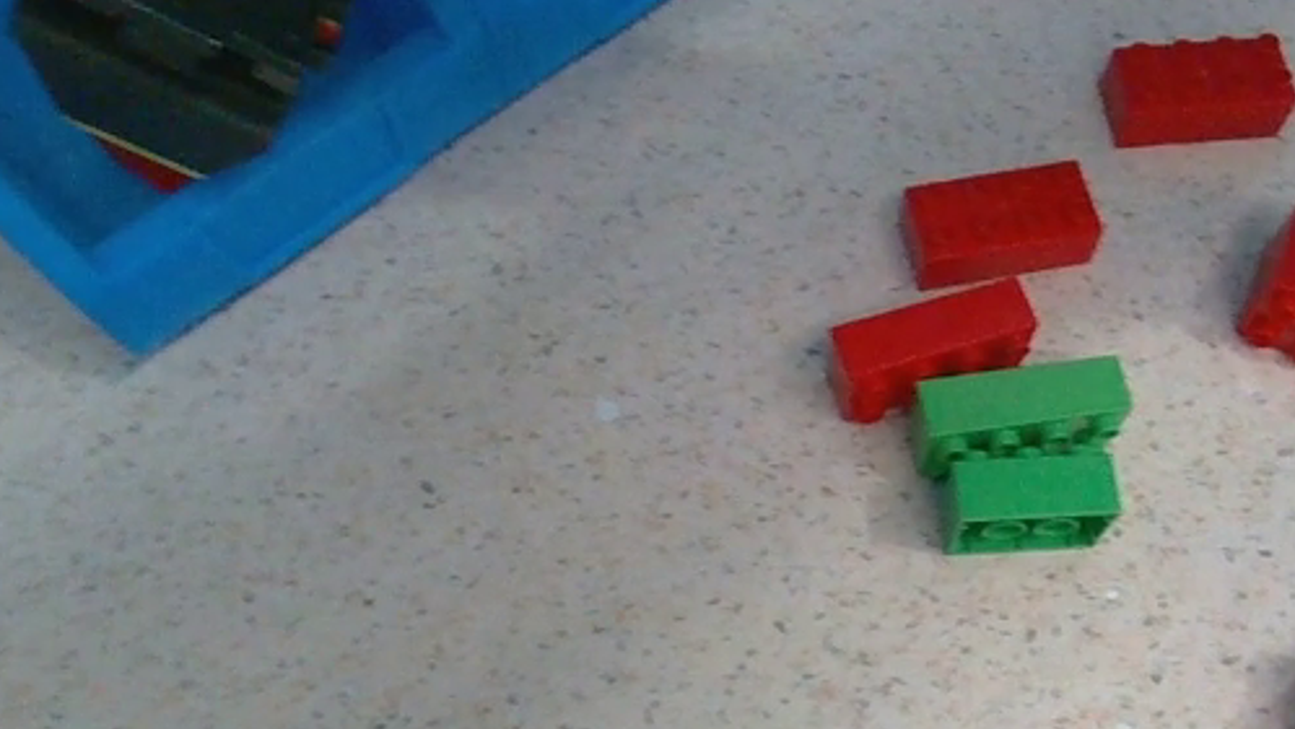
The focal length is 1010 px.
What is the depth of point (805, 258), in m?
0.36
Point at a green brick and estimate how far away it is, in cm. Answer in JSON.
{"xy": [1047, 408], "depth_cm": 30.5}
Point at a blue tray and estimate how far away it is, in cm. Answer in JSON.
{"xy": [447, 45], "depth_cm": 32.5}
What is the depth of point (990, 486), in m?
0.30
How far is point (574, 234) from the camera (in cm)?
36.6
